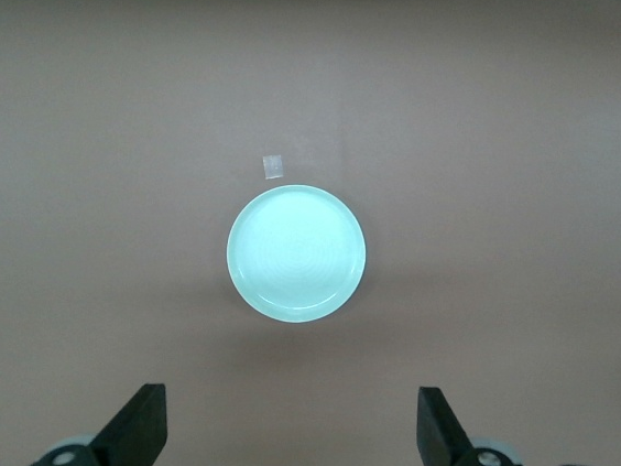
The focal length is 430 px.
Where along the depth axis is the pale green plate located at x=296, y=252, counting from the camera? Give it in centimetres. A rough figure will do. 58 cm
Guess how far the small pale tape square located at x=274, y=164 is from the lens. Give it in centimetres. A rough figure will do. 58 cm
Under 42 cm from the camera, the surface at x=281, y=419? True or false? false
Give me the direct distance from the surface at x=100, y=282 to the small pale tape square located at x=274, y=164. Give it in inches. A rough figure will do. 11 in
